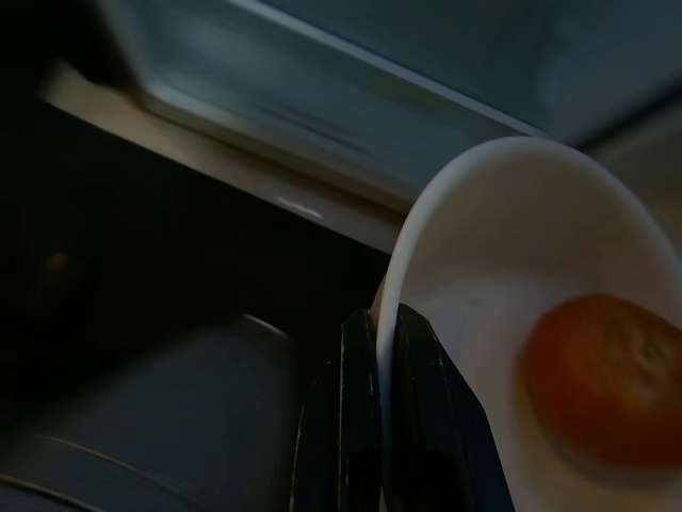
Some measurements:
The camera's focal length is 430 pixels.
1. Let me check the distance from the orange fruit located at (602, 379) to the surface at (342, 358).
Approx. 0.113 m.
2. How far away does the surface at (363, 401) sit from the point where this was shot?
Approx. 0.071 m.
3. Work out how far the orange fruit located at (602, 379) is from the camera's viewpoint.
Approx. 0.146 m.
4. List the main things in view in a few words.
White bowl, round orange-red item, dark gripper
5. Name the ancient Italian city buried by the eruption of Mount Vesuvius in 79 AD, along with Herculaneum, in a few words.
Pompeii
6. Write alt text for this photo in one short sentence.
A dark gripper holds the rim of a white bowl with a round orange-red item inside.
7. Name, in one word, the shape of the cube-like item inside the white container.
Round
